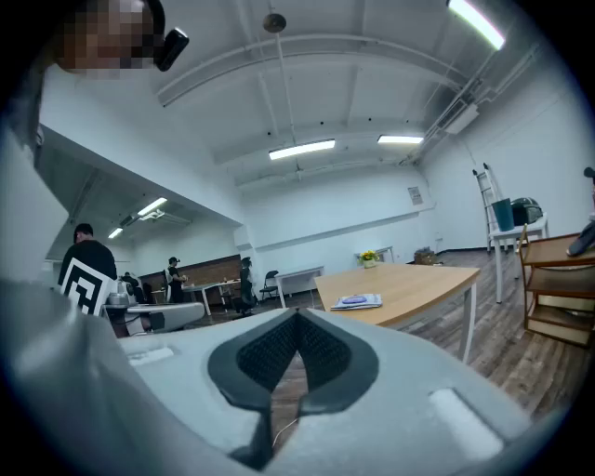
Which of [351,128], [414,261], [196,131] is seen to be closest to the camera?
[196,131]

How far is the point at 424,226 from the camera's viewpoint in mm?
3362

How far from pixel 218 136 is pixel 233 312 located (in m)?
3.645

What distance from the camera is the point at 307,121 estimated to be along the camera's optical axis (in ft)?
7.224

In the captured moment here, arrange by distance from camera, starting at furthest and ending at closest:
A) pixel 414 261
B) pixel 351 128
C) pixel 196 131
pixel 414 261 → pixel 351 128 → pixel 196 131

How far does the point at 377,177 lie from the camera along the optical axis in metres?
3.563

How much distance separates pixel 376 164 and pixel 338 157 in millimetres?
1268

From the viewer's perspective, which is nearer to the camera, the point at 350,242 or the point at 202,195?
the point at 202,195

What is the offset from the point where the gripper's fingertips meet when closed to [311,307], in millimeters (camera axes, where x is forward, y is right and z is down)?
(2429, 233, 1256)

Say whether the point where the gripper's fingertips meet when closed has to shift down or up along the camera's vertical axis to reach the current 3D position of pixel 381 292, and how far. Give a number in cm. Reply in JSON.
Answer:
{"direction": "down", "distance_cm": 22.3}

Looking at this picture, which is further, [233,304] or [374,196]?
[374,196]

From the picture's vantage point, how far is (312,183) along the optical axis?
11.916ft

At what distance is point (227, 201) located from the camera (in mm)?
2779

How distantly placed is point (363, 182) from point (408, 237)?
2.008 m

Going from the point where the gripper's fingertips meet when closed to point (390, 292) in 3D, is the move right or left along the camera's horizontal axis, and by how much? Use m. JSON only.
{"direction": "right", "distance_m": 0.455}

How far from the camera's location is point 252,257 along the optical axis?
3.457 metres

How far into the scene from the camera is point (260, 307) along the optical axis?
9.866 ft

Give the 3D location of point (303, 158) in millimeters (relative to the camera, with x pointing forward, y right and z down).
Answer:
(3149, 83, -1978)

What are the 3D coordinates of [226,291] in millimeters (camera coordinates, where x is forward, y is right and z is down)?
(3376, -1975, 1399)

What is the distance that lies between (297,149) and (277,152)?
1.161 ft

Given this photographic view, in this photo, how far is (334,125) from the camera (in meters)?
2.364

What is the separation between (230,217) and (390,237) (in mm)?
4034

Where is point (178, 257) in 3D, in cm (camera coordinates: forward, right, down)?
(358.8, -381.3, 56.0)

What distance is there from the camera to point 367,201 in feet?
11.545

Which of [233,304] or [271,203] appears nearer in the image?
[233,304]

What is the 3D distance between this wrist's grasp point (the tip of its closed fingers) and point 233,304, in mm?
2427

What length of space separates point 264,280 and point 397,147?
5.170m
